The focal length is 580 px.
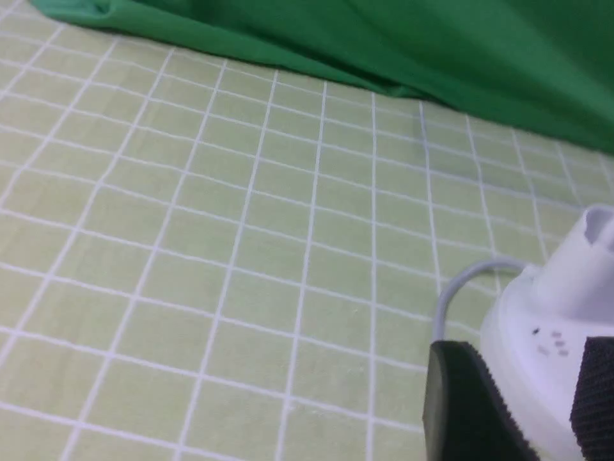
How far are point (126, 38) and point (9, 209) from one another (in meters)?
0.23

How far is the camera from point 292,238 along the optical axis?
1.289ft

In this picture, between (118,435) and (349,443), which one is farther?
(349,443)

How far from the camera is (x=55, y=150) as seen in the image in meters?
0.39

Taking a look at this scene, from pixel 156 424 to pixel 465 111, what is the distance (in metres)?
0.42

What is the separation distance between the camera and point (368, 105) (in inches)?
21.25

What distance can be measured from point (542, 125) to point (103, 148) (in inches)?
16.14

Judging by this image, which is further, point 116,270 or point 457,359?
point 116,270

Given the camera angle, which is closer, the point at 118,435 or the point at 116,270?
the point at 118,435

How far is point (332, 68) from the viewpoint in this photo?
54.8 centimetres

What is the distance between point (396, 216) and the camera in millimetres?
440

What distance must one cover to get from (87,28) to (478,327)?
408 mm

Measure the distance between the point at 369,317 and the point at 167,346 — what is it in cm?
12.6

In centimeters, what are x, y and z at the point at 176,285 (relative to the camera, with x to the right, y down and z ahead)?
(-7.7, 3.2, 33.9)

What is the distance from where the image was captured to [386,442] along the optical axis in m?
0.31

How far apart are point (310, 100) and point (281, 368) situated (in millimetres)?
281

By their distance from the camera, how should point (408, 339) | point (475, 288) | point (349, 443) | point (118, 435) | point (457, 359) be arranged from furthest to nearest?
1. point (475, 288)
2. point (408, 339)
3. point (349, 443)
4. point (118, 435)
5. point (457, 359)

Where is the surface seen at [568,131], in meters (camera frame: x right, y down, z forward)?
(0.257, -0.097, 0.571)

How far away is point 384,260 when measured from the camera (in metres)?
0.40

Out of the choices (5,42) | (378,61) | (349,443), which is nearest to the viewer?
(349,443)

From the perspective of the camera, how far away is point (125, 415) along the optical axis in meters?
0.28

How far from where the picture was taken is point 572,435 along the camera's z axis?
314mm

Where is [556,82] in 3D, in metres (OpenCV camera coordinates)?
(0.231, -0.137, 0.539)
